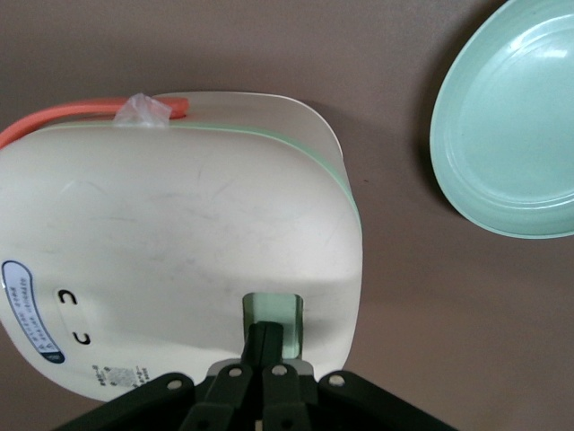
Input: Guess how far the rice cooker @ column 179, row 243 is from the lens. [millimeters] Format: JSON
Output: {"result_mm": 137}
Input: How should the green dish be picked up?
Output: Grip it gently by its rim and keep it level as you lift.
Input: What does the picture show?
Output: A black gripper is over a rounded white appliance with a green button and an orange-red strip, with a pale green dish to the right on a brown surface.
Input: distance camera pixel column 116, row 197
[millimeters] Format: JSON
Output: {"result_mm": 132}
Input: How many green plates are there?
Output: Just one
Input: Please estimate how far the rice cooker @ column 179, row 243 lies from pixel column 347, row 17. [millimeters] Format: JSON
Output: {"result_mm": 212}
Input: Between pixel column 242, row 402 and pixel column 517, row 29, which is at greater depth? Format: JSON
Output: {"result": "pixel column 517, row 29"}
